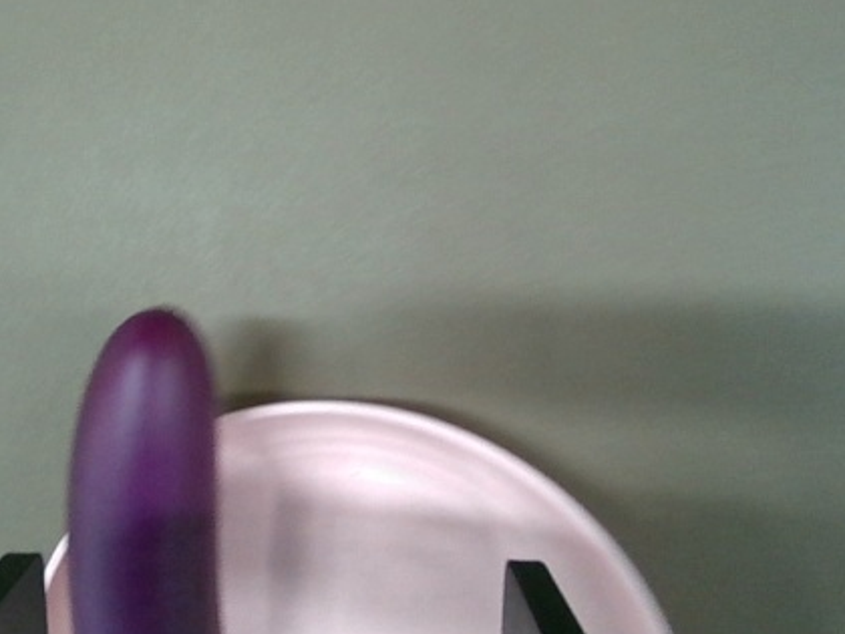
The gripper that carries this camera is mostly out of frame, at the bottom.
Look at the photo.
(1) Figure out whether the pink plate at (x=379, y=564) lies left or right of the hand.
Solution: Right.
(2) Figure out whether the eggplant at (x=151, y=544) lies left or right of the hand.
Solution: Left.
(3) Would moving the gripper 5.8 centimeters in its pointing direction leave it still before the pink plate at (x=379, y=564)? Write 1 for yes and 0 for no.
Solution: 1
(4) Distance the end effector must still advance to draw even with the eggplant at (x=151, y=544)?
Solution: 25 millimeters.
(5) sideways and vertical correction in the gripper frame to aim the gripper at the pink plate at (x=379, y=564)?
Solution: Right: 27 millimeters, down: 23 millimeters.
